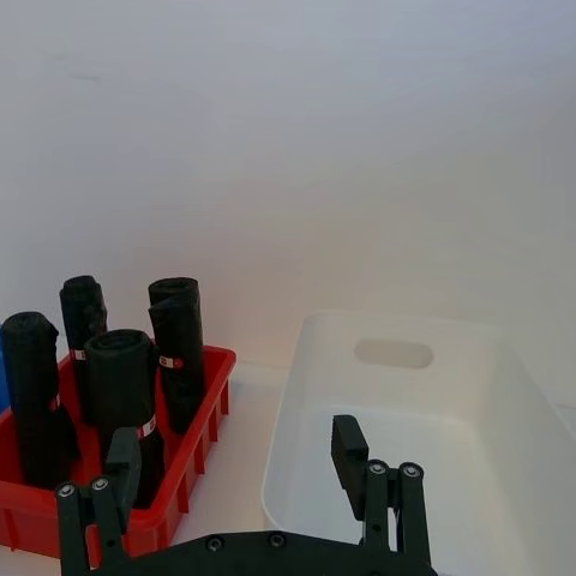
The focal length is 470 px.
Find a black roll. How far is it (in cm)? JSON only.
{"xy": [121, 354], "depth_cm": 33.3}
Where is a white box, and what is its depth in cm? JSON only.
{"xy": [441, 396], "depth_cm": 49.6}
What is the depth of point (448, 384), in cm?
49.0
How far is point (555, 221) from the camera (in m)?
0.466
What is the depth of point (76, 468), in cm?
44.3
